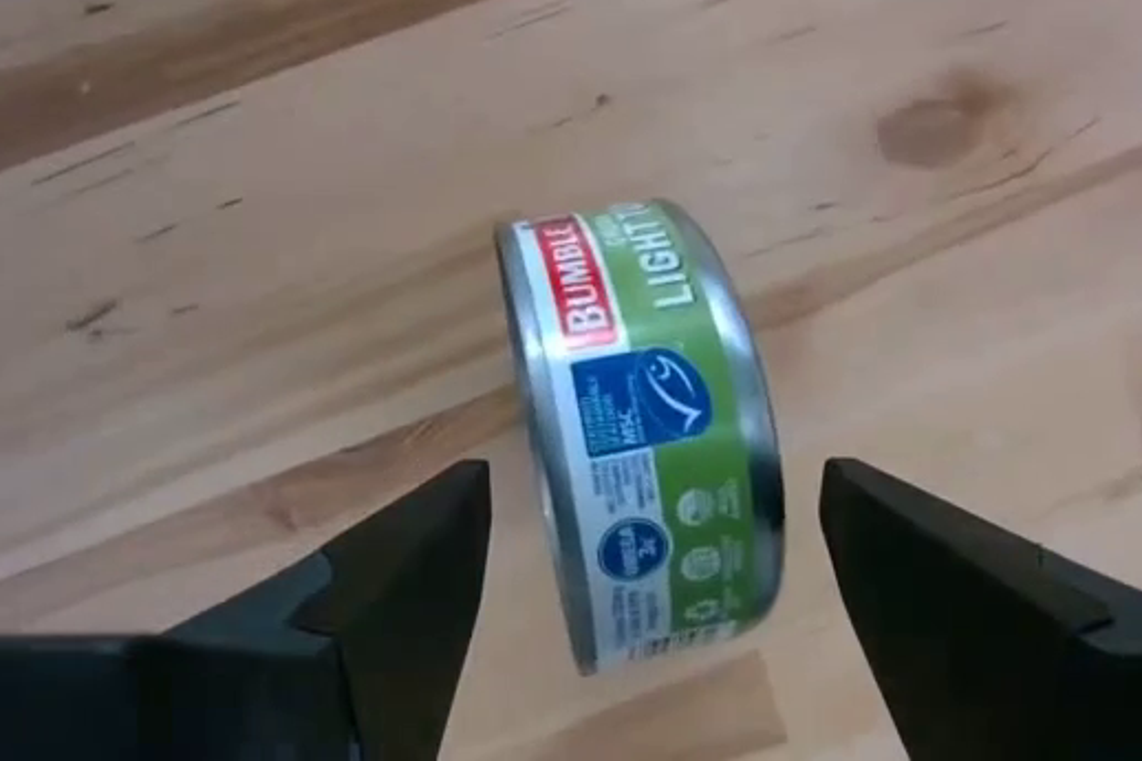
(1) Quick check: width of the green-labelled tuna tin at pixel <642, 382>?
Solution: 35 mm
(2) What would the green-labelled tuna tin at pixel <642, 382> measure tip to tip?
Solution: 72 mm
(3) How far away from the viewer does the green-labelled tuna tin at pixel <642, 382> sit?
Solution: 102 mm
